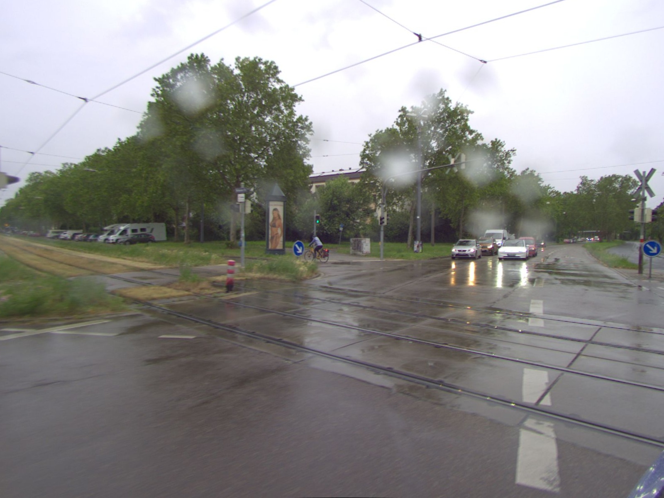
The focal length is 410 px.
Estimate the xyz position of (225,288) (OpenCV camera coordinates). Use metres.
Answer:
(-2.84, 1.01, 11.18)

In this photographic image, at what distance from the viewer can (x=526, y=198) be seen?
56644 millimetres

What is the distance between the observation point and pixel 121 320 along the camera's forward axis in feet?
26.6

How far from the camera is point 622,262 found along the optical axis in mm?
20482

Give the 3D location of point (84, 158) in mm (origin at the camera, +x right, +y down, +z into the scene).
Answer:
(-47823, -16917, 81487)

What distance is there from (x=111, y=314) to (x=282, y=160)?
92.2 ft

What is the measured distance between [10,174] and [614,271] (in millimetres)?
21109

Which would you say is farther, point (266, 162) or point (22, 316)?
point (266, 162)

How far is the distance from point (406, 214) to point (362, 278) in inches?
2309

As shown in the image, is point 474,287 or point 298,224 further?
point 298,224

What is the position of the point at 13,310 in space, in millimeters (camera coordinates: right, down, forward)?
(-5542, 1034, 7400)

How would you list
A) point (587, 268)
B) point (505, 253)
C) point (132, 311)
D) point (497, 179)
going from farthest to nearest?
point (497, 179)
point (505, 253)
point (587, 268)
point (132, 311)

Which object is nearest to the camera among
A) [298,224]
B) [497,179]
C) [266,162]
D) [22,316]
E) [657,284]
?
[22,316]

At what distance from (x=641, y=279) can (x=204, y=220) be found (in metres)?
59.5

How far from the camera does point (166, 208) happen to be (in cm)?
6857

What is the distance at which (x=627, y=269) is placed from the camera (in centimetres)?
1808

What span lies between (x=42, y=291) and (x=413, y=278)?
990cm

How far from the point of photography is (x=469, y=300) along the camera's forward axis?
947cm

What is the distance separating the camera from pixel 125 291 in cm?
1018

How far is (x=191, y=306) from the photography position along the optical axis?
8.43 meters

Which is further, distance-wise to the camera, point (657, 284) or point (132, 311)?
point (657, 284)

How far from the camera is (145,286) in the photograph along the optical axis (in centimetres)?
1081

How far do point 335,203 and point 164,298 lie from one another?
151 ft
